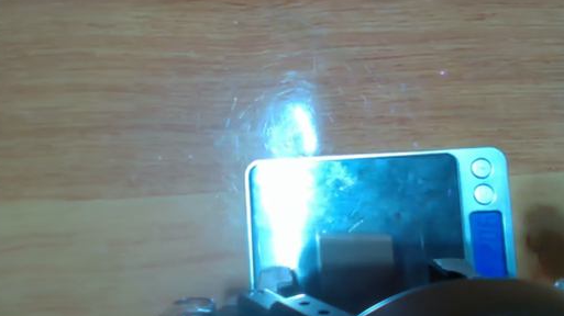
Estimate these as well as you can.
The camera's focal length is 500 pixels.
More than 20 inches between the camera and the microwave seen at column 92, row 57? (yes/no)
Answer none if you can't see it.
none
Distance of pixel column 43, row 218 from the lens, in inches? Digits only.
10.2
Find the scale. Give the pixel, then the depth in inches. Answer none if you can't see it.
column 376, row 198, 9.4 inches
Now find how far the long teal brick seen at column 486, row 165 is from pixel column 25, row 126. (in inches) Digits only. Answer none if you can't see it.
none
